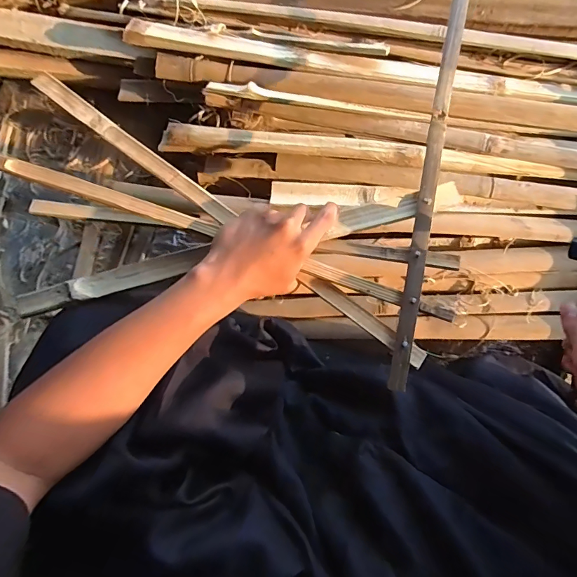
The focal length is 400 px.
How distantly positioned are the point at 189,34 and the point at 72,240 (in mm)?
378

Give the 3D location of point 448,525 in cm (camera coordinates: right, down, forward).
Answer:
(15.2, 22.1, 39.1)

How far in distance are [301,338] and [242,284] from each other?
16.7cm

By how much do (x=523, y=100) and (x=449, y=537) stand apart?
50.2 cm

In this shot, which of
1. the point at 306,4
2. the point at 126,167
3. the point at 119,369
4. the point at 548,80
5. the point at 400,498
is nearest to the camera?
the point at 119,369

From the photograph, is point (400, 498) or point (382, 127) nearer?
point (400, 498)

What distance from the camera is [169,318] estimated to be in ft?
1.245

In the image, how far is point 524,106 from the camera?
1.547 feet

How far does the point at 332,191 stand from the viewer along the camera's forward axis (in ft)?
1.777

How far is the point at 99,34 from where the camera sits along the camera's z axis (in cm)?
62.5

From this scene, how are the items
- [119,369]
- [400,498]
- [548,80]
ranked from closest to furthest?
[119,369] → [400,498] → [548,80]

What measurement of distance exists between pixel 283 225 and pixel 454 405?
28.0 centimetres

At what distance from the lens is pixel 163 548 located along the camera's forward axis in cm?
39.3

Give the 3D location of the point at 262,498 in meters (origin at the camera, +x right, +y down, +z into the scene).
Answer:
(-0.024, 0.208, 0.428)

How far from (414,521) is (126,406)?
290 millimetres

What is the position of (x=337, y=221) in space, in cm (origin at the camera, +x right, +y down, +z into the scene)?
(5.5, -7.5, 43.2)

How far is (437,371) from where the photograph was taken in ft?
1.630

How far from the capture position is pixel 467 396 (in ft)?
1.525

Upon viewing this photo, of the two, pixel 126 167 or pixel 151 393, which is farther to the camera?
pixel 126 167

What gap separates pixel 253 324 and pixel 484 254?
1.071 feet

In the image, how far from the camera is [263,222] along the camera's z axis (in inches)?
15.76

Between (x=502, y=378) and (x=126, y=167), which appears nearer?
(x=502, y=378)

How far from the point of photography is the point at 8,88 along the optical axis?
0.749 meters
